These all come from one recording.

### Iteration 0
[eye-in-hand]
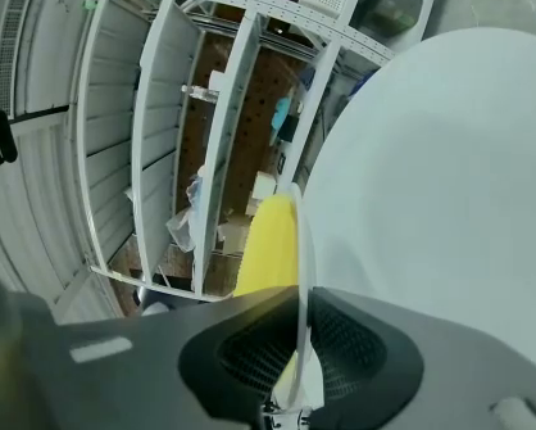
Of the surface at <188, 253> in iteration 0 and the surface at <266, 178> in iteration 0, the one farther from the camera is the surface at <188, 253> in iteration 0.
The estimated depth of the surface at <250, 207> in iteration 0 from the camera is 1.207 metres.

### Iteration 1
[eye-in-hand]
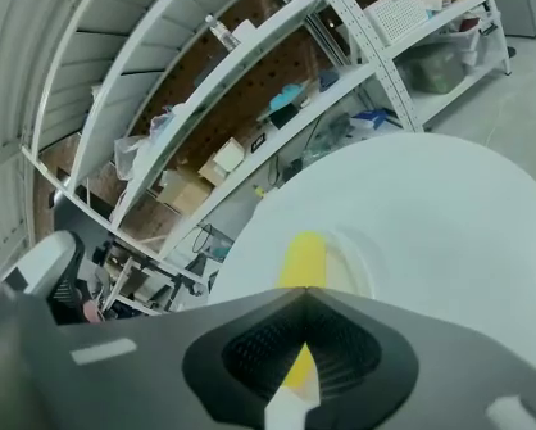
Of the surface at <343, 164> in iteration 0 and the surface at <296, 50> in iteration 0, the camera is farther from the surface at <296, 50> in iteration 0.
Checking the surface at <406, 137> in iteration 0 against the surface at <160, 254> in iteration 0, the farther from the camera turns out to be the surface at <160, 254> in iteration 0.
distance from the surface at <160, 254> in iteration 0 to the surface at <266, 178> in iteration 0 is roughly 1.223 metres
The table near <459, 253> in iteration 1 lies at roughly 0.113 metres from the camera.
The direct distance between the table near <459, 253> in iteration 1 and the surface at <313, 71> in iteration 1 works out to 1.474 metres.
